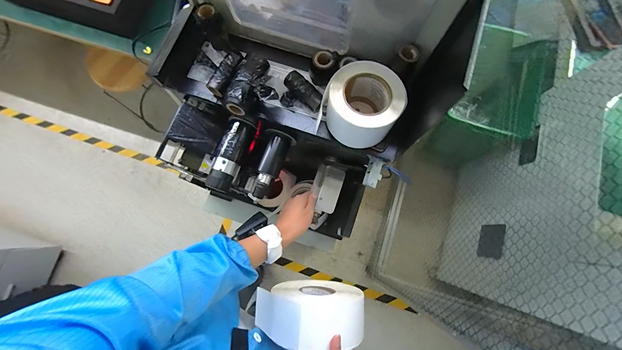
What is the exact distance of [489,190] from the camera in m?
1.067

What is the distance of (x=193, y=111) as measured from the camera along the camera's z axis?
543mm

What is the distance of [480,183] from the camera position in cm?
112.1

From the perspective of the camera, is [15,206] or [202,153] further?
[15,206]

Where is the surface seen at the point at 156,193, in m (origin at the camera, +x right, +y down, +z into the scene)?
(-0.867, 0.105, 1.487)

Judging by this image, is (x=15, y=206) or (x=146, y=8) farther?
(x=15, y=206)

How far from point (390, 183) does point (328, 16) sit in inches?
44.98

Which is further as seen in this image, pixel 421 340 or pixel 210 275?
pixel 421 340

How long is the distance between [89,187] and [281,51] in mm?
1671

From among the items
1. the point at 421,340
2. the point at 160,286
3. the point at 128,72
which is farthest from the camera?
the point at 421,340

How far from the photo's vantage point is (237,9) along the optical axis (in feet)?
1.574

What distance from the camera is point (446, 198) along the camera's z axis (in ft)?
4.294

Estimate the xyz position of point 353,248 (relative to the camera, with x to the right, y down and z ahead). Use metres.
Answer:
(0.227, 0.394, 1.417)

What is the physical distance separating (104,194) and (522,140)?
209.1 centimetres

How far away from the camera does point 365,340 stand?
4.575 feet

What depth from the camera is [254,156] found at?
0.649m

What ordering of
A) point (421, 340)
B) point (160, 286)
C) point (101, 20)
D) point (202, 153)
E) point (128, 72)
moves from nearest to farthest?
point (160, 286), point (202, 153), point (101, 20), point (128, 72), point (421, 340)

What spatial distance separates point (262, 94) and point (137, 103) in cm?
152.7

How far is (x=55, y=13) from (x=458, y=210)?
1.686m

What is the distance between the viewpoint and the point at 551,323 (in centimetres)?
37.7

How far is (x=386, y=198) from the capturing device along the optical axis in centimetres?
146.0

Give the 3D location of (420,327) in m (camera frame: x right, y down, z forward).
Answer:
(0.534, 0.739, 1.292)

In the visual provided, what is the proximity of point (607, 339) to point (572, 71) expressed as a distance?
892 millimetres
